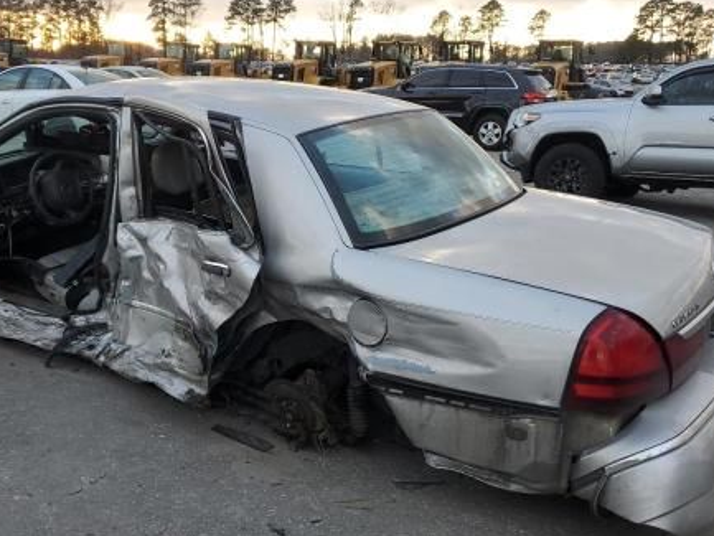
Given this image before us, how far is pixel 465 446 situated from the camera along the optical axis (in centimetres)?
270

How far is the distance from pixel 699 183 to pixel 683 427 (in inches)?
273

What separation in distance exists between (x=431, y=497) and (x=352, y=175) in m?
1.30

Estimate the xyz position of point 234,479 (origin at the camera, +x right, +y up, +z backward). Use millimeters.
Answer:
(-485, -839, -3151)

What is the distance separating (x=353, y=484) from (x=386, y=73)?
24011 mm

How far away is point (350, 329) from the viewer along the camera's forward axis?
114 inches

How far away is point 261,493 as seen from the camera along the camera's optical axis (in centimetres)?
305

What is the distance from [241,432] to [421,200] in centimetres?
128

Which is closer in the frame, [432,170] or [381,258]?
[381,258]

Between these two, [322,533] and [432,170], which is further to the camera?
[432,170]

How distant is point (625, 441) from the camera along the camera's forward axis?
2533 millimetres

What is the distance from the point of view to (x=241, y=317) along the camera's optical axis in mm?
3233

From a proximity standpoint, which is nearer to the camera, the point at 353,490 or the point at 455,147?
the point at 353,490

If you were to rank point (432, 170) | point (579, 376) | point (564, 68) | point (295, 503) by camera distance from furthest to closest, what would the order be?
point (564, 68)
point (432, 170)
point (295, 503)
point (579, 376)

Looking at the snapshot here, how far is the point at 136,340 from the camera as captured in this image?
3.64 meters

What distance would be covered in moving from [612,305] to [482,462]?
661mm

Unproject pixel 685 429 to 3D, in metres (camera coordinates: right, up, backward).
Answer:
(1.00, -0.50, -2.55)

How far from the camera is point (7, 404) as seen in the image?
3.72 metres

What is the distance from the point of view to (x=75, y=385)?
395cm

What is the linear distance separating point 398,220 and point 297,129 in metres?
0.59

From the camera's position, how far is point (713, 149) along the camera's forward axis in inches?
340

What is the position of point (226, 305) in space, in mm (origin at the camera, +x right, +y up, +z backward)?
(-528, -154, -3223)

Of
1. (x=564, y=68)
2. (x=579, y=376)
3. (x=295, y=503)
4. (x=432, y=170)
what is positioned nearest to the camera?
(x=579, y=376)
